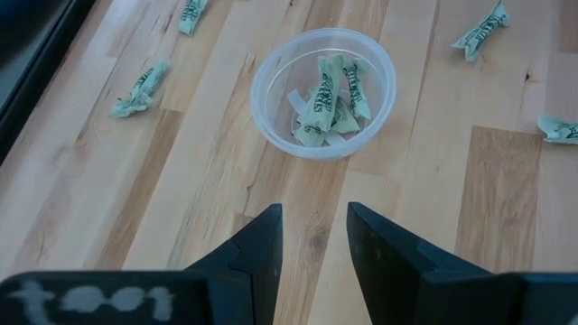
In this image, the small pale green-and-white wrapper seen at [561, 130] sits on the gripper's right.
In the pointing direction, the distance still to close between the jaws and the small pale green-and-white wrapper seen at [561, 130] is 10.5 centimetres.
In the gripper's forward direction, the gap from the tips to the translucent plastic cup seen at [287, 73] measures 16.3 centimetres.
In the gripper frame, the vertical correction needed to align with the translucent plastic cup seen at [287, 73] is 4.4 centimetres up.
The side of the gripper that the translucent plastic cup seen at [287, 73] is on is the left.
